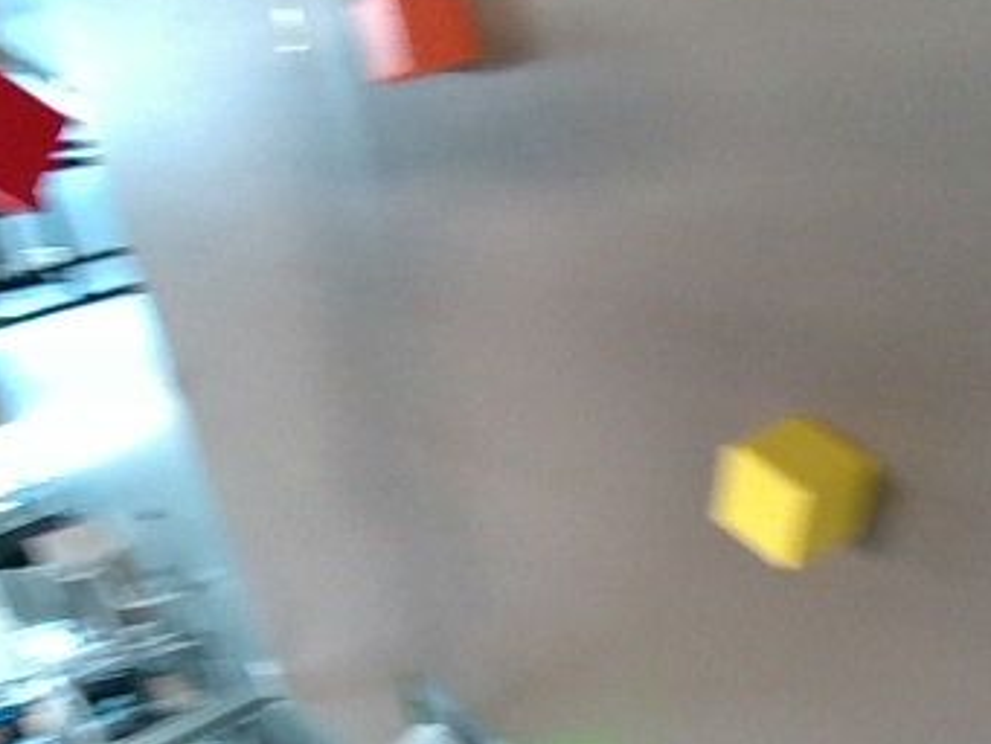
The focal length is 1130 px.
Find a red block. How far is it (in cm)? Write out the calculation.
Pixel: (414, 21)
Edge pixels: (361, 41), (471, 14)
Size in the image = √((471 − 361)² + (41 − 14)²) = 113 px
Actual size ≈ 7.0 cm
Depth = focal length × actual size ÷ size in the image = 1130 × 7.0 ÷ 113 = 70.0 cm
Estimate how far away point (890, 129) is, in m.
0.463
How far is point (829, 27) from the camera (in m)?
0.467
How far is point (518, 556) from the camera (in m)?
0.894
